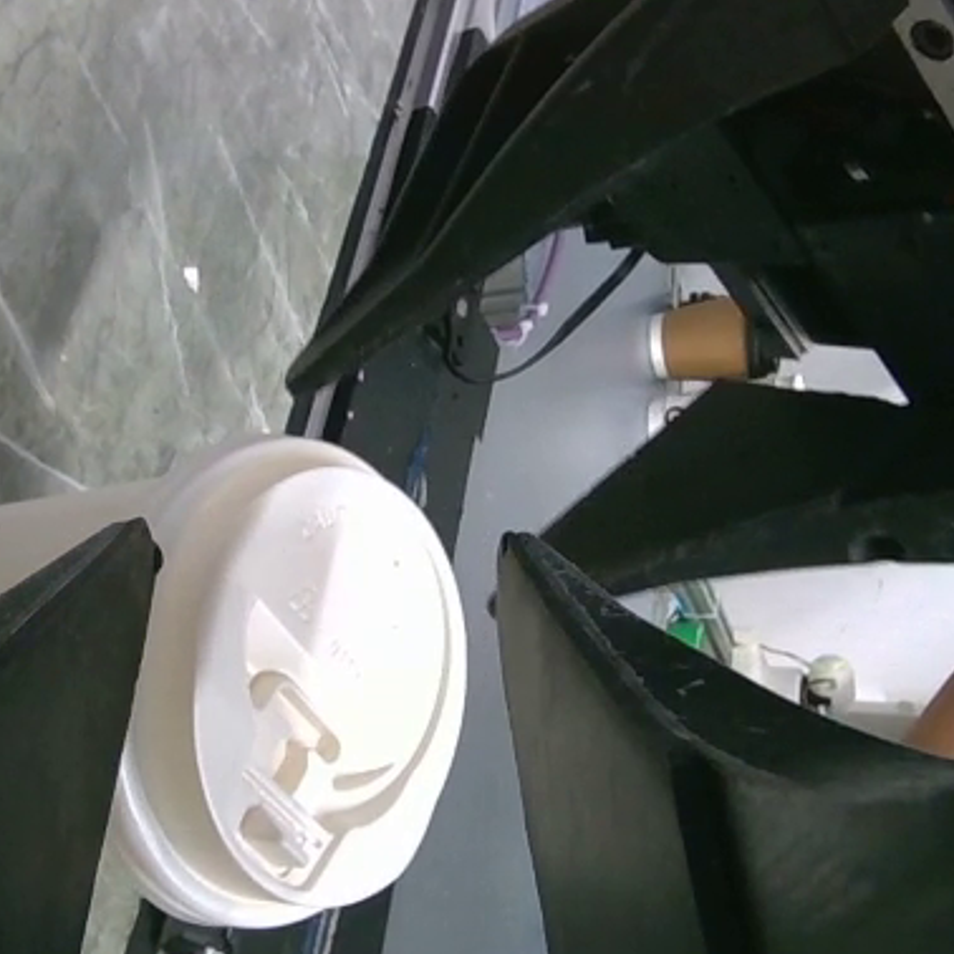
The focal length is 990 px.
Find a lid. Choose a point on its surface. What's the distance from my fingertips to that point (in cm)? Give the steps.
Where the fingertips would meet: at (320, 550), depth ≈ 14.9 cm
Lid: at (331, 642), depth ≈ 17.8 cm
Ahead = object depth - fingertip depth = 17.8 - 14.9 = 2.9 cm
Right of the fingertips ≈ 0.1 cm
Down from the fingertips ≈ 2.0 cm
Distance = sqrt(ahead^2 + right^2 + down^2) = sqrt(2.9^2 + 0.1^2 + 2.0^2) = 3.5 cm
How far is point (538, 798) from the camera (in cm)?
11.6
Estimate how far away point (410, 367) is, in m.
0.479
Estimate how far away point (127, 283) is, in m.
0.317
